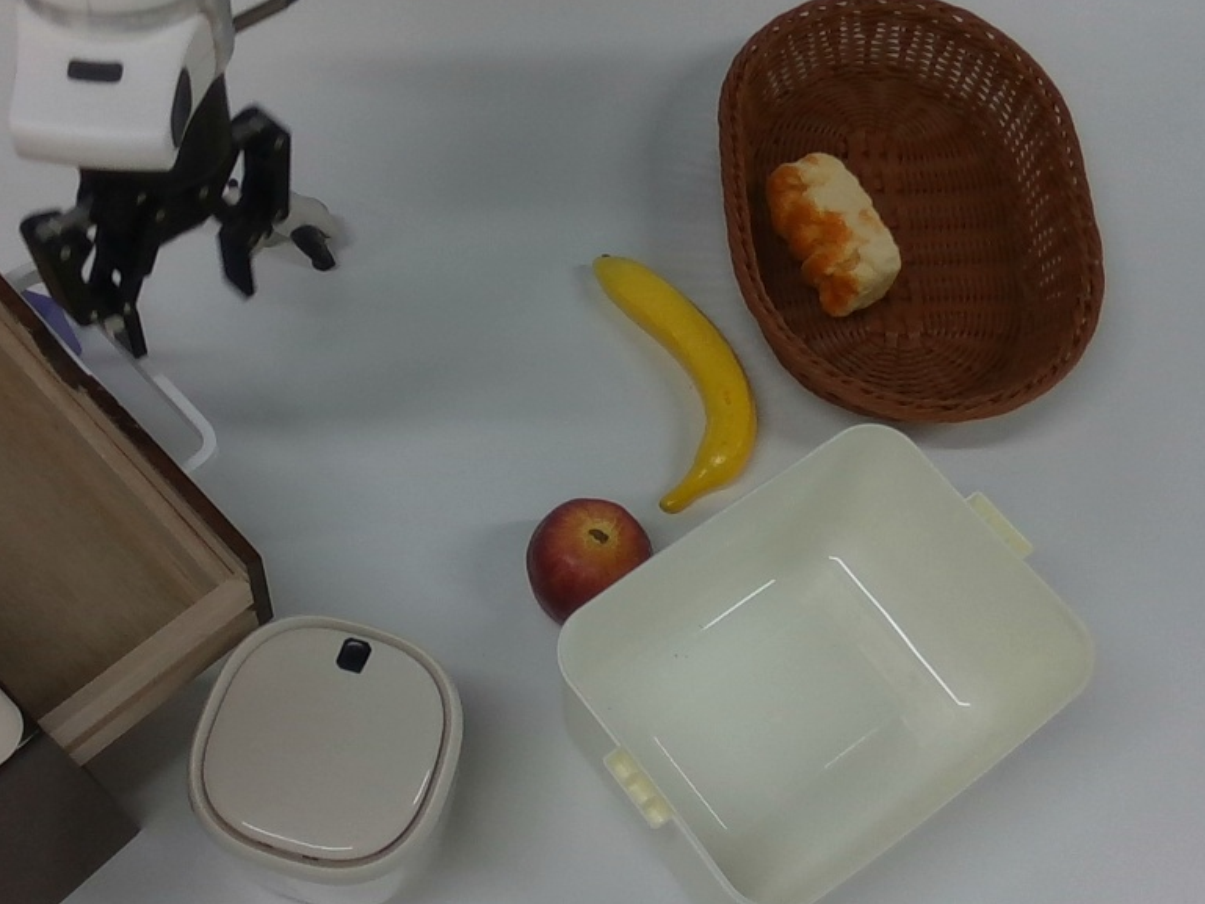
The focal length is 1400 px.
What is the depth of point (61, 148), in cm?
54.9
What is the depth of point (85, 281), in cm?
67.1
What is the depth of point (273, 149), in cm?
70.2
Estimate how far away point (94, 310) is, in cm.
69.0
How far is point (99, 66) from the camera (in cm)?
55.4
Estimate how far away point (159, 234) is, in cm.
67.5
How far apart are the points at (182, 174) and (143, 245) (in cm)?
5.6
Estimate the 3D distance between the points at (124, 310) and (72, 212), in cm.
6.3
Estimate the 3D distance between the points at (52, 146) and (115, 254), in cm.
14.1
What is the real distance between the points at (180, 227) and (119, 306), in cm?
5.0
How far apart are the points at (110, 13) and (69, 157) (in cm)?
5.9
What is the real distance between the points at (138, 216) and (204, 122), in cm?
7.0
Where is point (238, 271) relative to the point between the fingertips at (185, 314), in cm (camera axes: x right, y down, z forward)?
2.9, -2.3, -0.3
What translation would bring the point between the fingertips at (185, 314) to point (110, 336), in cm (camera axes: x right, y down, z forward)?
-3.3, 1.5, -2.7
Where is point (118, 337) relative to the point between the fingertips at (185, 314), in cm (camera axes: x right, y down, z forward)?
-2.6, 1.7, -3.6
